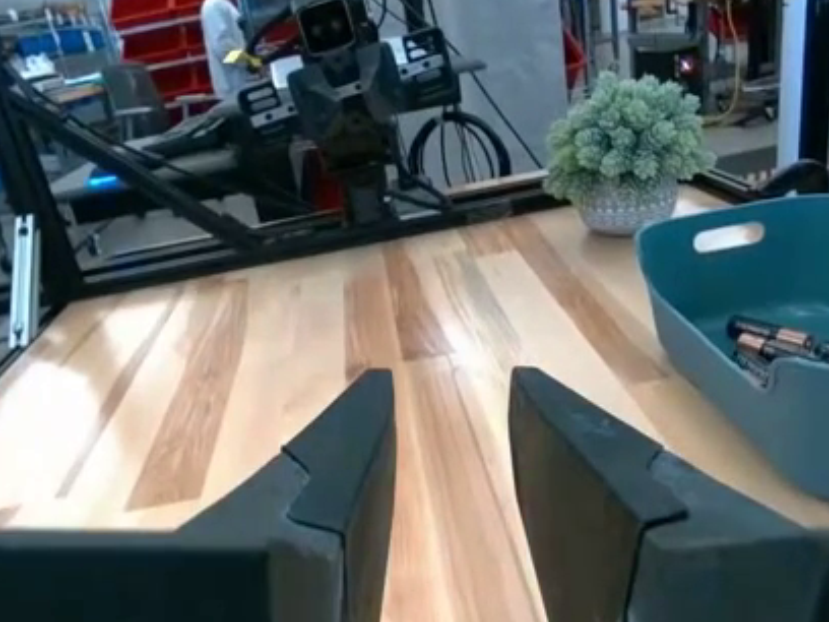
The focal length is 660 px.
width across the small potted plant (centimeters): 13
